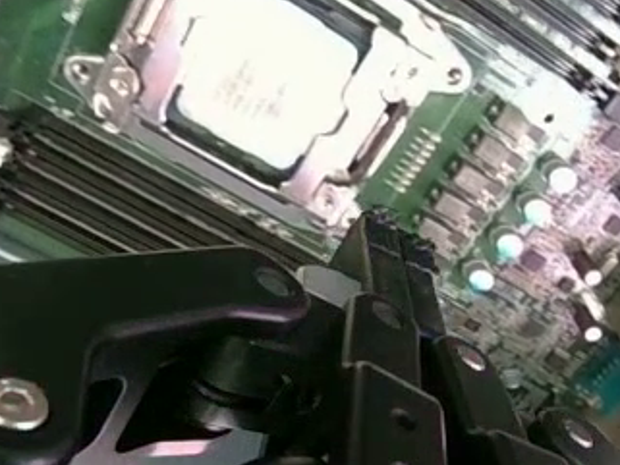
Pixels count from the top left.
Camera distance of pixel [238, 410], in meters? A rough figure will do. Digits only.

0.11

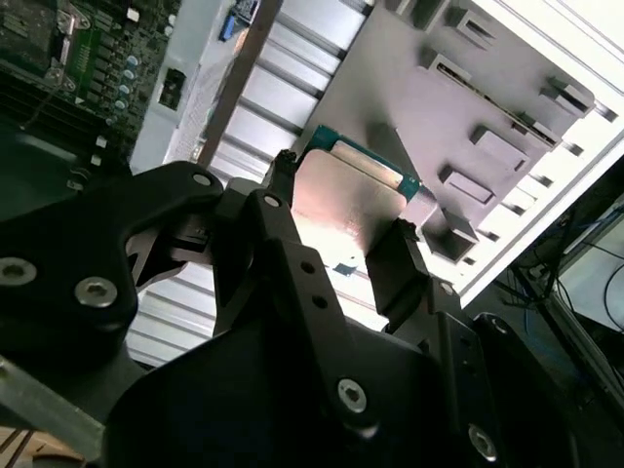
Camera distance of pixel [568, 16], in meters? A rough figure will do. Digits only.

0.32

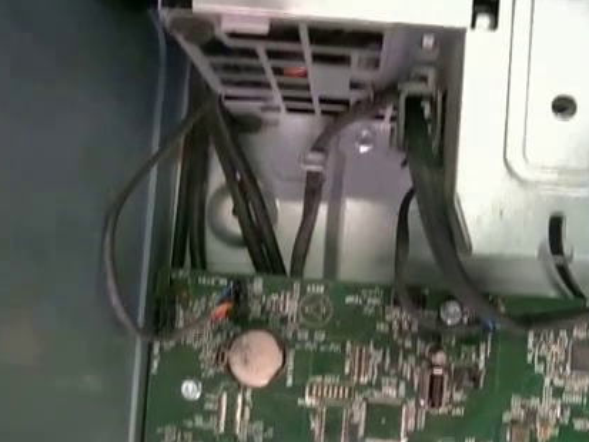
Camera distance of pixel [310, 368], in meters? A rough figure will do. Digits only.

0.21

